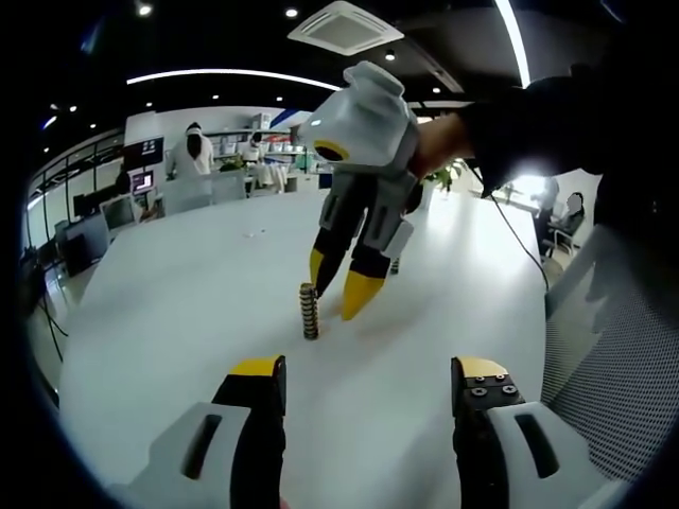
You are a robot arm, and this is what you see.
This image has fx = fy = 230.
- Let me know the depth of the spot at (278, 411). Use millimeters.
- Somewhere near 71 mm.
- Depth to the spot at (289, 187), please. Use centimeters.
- Roughly 277.6 cm from the viewpoint.
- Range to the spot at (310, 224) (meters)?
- Close to 0.602 m.
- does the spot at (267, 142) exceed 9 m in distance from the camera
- Nope
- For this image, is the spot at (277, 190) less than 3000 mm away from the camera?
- Yep
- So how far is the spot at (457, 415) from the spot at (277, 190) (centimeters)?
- The distance is about 280.5 cm.
